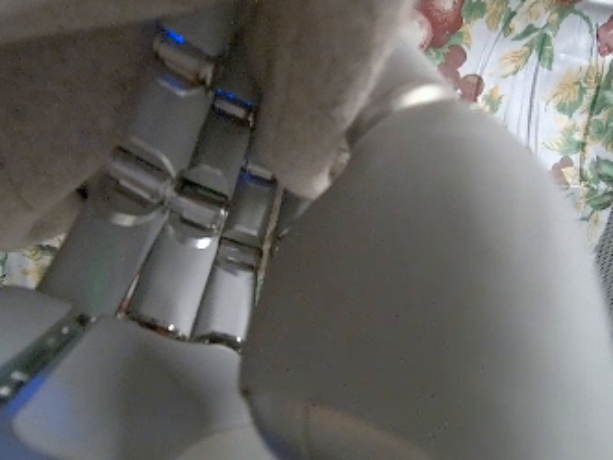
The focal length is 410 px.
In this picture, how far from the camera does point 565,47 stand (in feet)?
1.65

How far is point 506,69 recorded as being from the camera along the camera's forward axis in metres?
0.50

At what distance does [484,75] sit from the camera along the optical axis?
49.6 cm

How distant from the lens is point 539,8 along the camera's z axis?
18.72 inches

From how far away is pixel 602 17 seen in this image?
1.623ft
